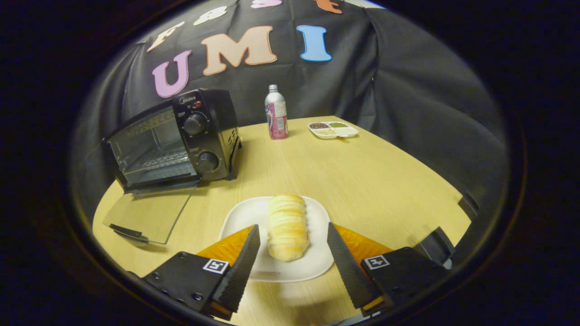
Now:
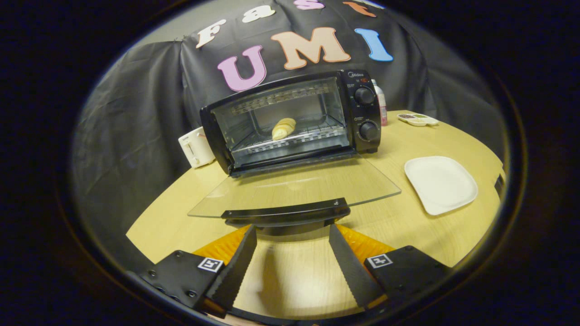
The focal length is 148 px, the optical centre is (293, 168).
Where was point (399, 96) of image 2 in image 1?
[326, 100]
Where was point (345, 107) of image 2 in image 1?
[182, 137]
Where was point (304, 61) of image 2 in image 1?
[224, 65]
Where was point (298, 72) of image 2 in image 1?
[215, 77]
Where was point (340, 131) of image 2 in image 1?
[188, 160]
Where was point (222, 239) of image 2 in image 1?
on the gripper
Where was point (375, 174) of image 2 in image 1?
[207, 209]
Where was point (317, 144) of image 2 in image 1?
[175, 171]
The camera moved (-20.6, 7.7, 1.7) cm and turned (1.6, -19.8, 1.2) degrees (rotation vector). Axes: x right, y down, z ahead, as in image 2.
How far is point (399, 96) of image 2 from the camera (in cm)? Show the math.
Same point in image 1: (326, 100)
Lens distortion: too large to triangulate
Estimated depth ≈ 55.9 cm
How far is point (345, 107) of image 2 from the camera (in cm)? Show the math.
Same point in image 1: (182, 137)
Lens distortion: too large to triangulate
Estimated depth ≈ 23.3 cm
